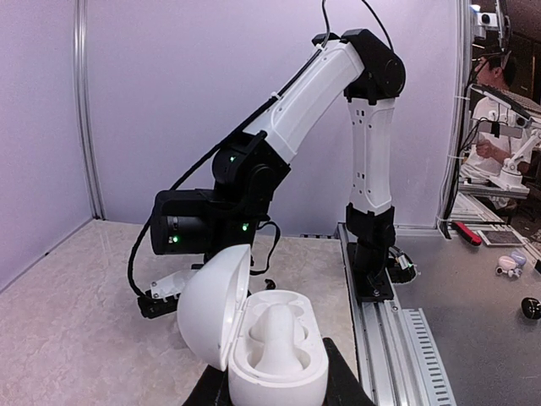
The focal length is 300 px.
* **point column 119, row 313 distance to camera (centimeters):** 44.7
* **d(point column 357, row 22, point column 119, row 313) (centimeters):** 77.7
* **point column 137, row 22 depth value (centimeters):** 63.5
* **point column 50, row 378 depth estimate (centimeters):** 29.3
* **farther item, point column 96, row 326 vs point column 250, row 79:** point column 250, row 79
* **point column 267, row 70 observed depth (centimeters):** 65.7
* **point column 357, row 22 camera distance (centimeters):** 58.7
